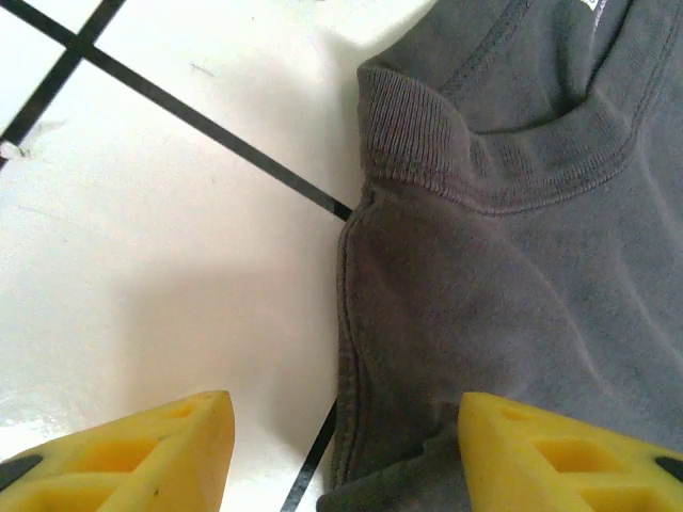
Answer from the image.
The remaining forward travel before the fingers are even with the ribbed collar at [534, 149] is 7 cm.
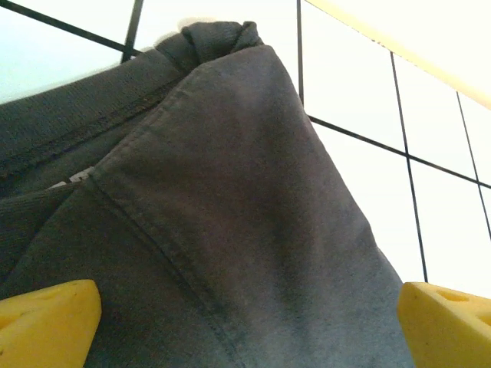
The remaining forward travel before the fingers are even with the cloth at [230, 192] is 4 cm.
